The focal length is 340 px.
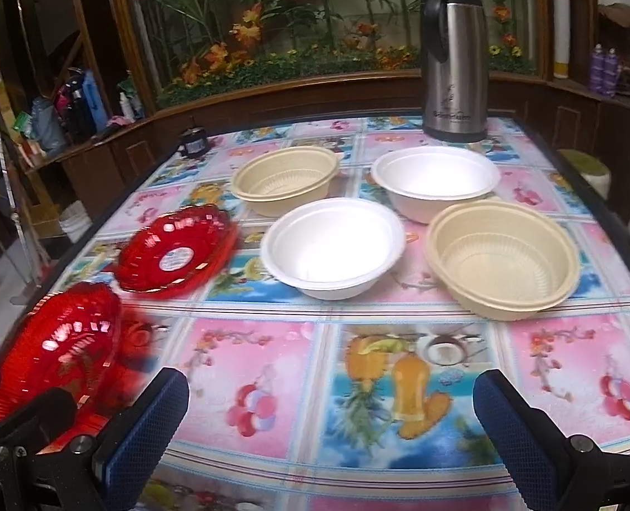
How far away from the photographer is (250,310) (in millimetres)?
320

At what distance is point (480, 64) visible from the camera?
1.532 feet

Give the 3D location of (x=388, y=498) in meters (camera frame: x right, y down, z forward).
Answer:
(0.044, 0.148, 0.167)

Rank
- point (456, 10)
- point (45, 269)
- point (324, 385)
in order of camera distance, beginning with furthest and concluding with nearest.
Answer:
point (45, 269)
point (456, 10)
point (324, 385)

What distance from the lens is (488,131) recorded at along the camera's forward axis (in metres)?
0.58

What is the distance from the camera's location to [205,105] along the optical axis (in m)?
1.38

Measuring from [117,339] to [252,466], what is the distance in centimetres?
17.0

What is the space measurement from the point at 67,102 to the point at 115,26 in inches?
20.34

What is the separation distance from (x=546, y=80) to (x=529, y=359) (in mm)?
1433

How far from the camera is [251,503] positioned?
176 mm

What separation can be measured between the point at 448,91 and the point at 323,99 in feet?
2.98

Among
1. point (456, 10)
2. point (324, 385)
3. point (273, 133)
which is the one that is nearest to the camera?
point (324, 385)

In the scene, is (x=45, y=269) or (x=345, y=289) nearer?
(x=345, y=289)

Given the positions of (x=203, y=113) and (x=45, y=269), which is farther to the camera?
(x=45, y=269)

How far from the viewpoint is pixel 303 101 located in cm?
133.3

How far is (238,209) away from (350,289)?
0.25 metres

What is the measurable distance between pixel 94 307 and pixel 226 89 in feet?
4.34

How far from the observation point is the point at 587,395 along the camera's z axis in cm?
18.1

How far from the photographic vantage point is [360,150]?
57.0 centimetres

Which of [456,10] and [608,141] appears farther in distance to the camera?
[608,141]

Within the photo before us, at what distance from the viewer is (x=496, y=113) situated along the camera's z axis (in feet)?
2.15

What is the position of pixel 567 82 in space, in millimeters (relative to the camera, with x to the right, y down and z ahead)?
(1103, -793, 1065)

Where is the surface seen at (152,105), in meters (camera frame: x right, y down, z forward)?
(-0.794, -0.737, 1.418)
